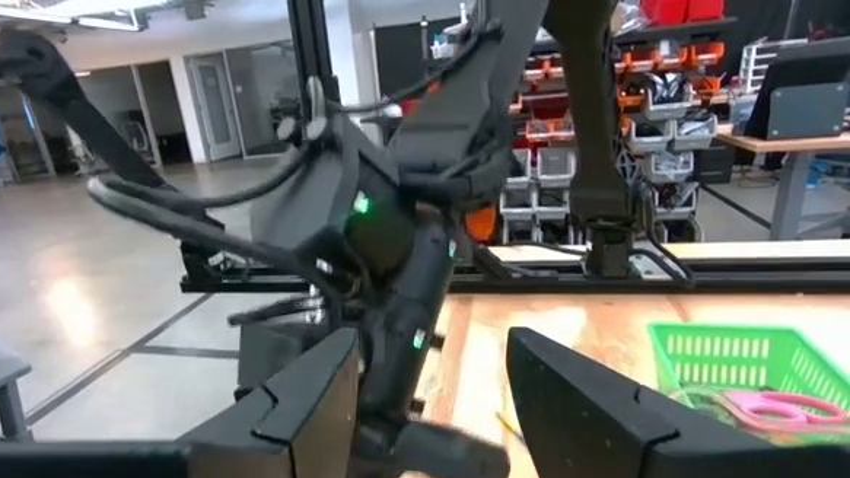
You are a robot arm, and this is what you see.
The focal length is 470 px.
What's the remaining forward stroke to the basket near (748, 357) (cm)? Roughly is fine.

~25 cm.

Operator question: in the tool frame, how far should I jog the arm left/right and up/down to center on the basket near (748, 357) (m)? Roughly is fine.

0.30 m to the right, then 0.16 m down.

